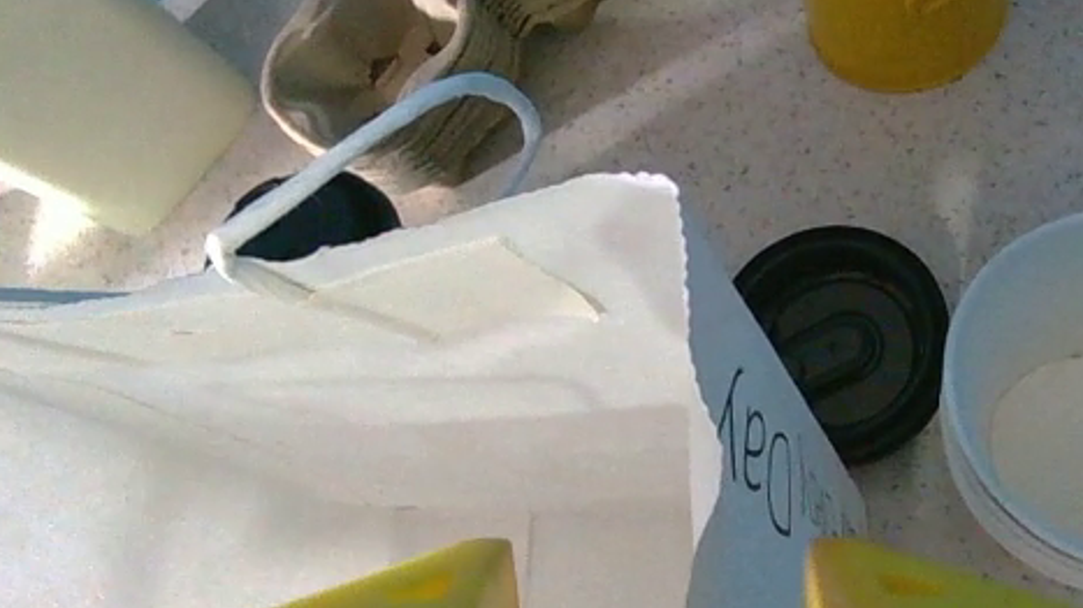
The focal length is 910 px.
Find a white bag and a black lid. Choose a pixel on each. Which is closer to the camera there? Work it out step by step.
White bag: pixel (536, 370), depth ≈ 21.4 cm
Black lid: pixel (852, 307), depth ≈ 35.6 cm
Comparison: 21.4 < 35.6
Answer: white bag
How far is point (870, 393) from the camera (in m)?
0.341
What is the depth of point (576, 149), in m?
0.461
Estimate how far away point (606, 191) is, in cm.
12.6
